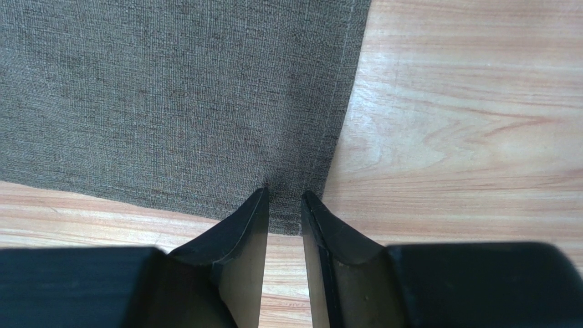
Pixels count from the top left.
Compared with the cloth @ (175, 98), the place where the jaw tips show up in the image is lower.
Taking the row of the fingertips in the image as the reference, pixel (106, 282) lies below it.
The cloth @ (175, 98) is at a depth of 5.4 in.
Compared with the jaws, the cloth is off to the left.
